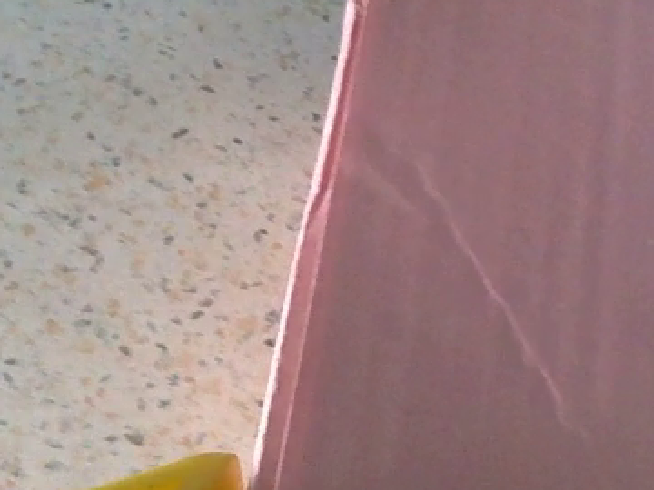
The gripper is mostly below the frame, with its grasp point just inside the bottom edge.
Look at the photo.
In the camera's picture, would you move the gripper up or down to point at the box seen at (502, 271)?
up
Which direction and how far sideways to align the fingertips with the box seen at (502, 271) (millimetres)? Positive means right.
8
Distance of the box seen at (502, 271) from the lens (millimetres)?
75
